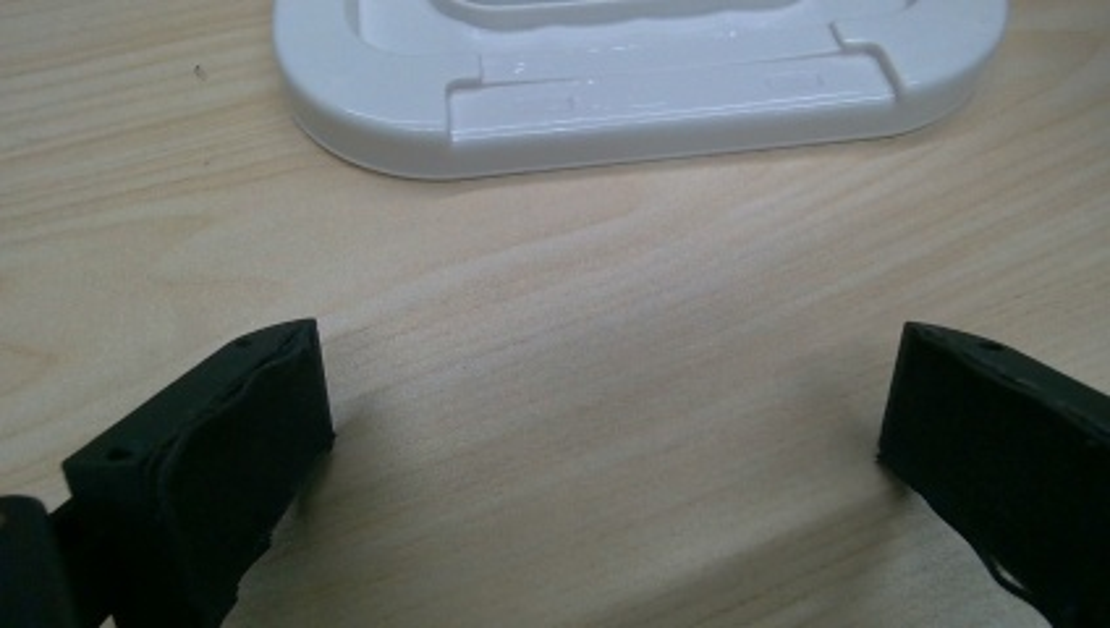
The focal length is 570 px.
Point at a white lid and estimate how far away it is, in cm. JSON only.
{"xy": [448, 87], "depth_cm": 11.6}
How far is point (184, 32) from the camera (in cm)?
14.2
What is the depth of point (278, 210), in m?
0.12
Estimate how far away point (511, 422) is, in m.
0.10
